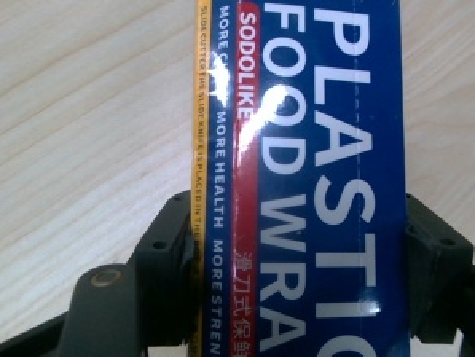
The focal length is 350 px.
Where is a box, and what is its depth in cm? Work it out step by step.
Pixel: (298, 179)
Edges: (193, 191), (404, 191)
Size in the image = 404 - 193 = 211 px
Real size ≈ 5.1 cm
Depth = focal length · real size / size in the image = 350 · 5.1 / 211 = 8.5 cm
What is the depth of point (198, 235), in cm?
8.0
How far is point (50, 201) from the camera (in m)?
0.14
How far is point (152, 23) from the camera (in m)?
0.15
